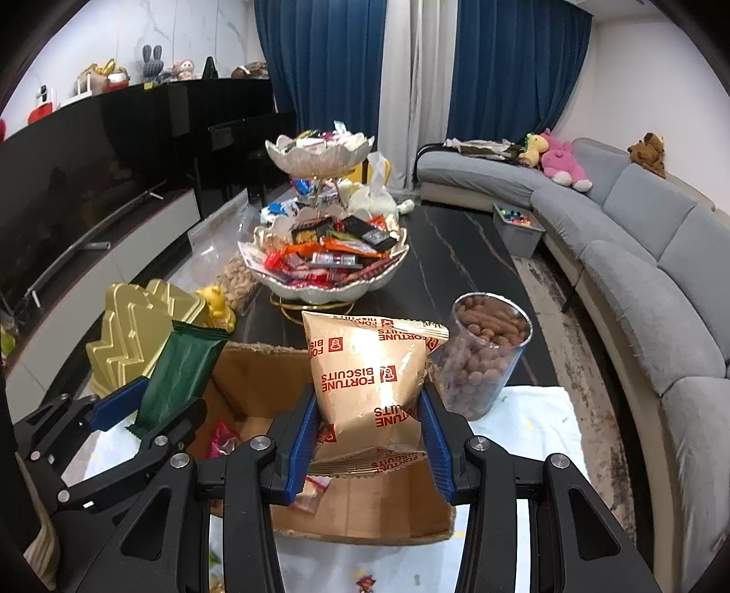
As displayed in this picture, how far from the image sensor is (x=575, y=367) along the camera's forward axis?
0.881 metres

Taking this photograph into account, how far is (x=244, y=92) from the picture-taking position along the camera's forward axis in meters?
1.566

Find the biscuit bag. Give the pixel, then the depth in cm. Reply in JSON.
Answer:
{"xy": [370, 383], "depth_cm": 9.7}

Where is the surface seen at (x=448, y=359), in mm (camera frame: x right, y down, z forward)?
(92, 53, 316)

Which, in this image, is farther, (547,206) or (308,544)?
(547,206)

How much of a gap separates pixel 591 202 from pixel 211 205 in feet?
8.354

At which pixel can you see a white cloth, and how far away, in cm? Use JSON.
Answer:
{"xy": [539, 424], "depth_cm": 32.2}

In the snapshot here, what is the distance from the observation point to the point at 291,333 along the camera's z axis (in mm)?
459

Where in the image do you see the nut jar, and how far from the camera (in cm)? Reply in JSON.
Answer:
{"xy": [484, 356], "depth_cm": 27.4}

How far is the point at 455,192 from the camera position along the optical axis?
158.4cm

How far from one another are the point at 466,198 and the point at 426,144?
77.3 centimetres

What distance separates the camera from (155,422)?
126 millimetres

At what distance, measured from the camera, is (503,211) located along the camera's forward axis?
1538mm

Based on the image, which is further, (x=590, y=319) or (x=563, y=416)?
(x=590, y=319)

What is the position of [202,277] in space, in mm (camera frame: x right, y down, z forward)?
(-302, -67, 444)

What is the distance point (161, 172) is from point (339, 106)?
1.516 metres

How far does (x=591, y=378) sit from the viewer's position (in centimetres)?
83.5

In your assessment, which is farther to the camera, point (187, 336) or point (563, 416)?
point (563, 416)

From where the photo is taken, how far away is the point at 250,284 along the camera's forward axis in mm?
524

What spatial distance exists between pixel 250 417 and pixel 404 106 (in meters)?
2.420
